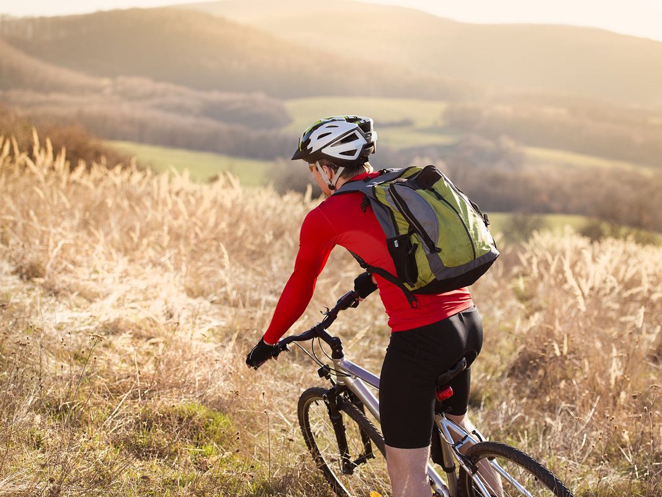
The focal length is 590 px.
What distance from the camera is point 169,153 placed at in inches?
2484

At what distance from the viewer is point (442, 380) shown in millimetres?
2713

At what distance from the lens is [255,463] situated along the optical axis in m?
4.03

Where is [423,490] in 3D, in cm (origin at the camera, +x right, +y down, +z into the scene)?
(43, 113, 277)

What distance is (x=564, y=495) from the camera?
95.2 inches

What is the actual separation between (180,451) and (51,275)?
3.65 metres

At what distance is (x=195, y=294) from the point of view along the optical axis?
770cm

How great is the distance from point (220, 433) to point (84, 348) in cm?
173

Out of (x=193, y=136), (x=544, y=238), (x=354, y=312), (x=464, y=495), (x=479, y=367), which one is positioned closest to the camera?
(x=464, y=495)

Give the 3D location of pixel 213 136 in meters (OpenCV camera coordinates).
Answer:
(-13.76, -13.08, 69.78)

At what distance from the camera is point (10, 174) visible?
9.82 meters

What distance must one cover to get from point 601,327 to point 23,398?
218 inches

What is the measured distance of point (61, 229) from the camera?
686 cm

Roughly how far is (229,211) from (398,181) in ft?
25.7

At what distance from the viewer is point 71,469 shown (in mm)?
3443

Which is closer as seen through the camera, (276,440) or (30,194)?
(276,440)

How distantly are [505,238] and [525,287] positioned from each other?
22679mm

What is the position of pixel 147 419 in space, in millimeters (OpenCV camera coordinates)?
(-1328, 1236, 4320)

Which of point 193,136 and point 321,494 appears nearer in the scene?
point 321,494

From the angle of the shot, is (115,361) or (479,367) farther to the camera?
(479,367)

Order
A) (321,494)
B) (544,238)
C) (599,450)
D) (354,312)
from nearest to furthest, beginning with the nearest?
(321,494) < (599,450) < (354,312) < (544,238)

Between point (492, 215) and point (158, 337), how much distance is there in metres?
44.4

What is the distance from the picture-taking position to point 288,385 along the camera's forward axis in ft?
16.8
